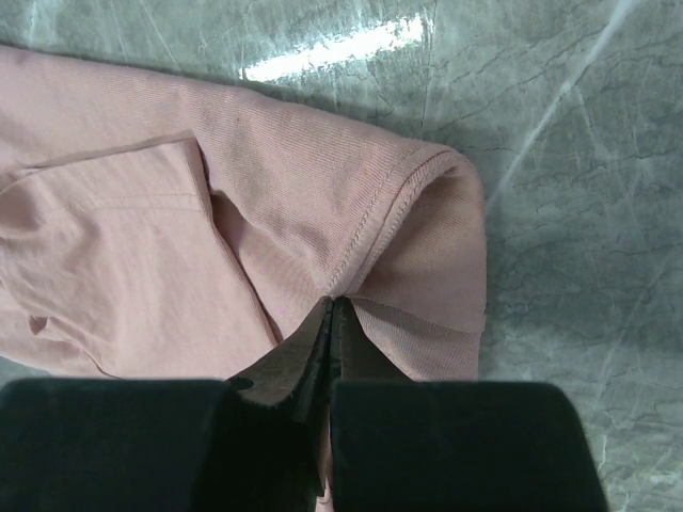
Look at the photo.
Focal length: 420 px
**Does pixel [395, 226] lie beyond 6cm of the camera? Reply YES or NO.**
YES

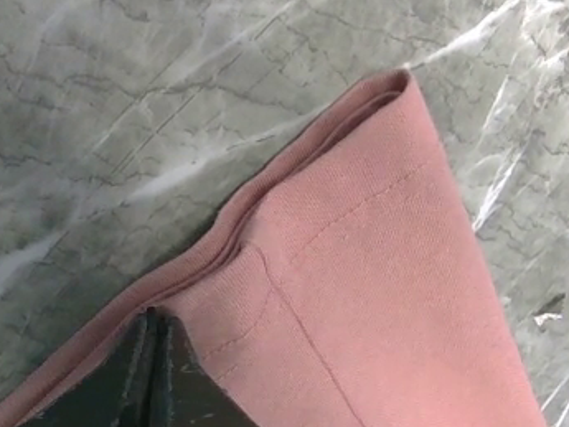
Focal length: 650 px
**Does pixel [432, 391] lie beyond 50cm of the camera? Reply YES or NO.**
NO

